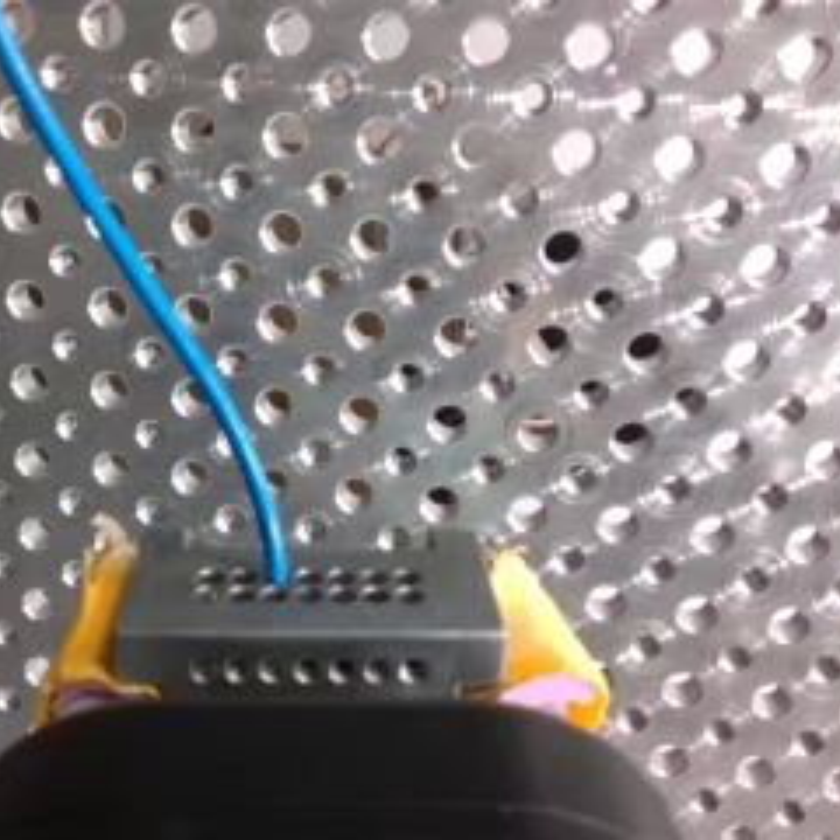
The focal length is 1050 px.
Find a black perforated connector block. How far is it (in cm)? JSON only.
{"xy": [383, 624], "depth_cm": 11.6}
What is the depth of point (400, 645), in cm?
11.5
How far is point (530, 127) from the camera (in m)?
0.21
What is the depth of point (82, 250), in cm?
24.1
